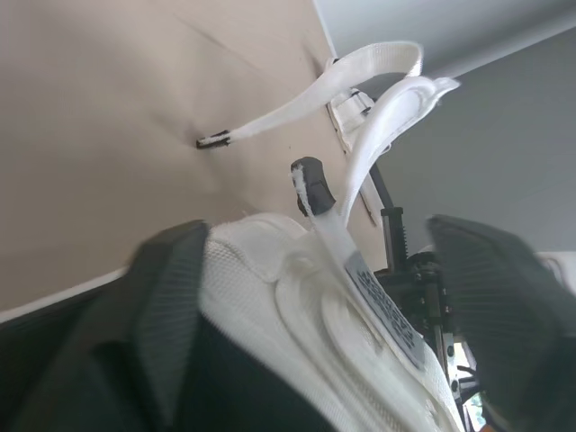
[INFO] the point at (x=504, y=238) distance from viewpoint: 7 centimeters
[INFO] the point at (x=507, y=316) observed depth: 7 centimeters
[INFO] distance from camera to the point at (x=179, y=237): 8 centimeters
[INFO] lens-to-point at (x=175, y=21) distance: 21 centimeters
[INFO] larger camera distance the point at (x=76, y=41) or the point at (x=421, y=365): the point at (x=76, y=41)
